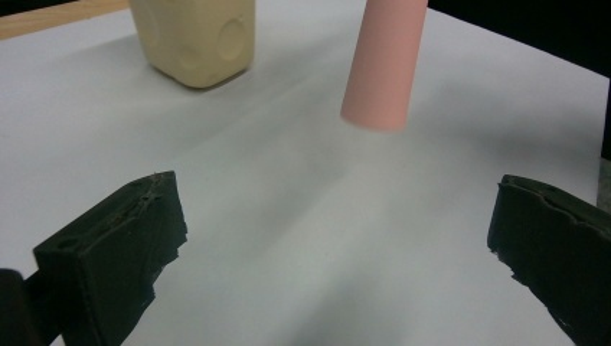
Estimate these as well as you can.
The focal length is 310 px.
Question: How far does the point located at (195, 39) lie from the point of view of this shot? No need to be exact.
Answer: Looks like 24cm.

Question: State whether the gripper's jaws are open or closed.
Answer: The gripper's jaws are open, with a wide gap between them.

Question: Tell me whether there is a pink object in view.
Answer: Yes, there is a pink object near the top of the picture.

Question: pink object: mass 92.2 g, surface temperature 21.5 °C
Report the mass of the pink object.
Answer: The mass of the pink object is 92.2 g.

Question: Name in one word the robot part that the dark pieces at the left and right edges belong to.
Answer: Gripper

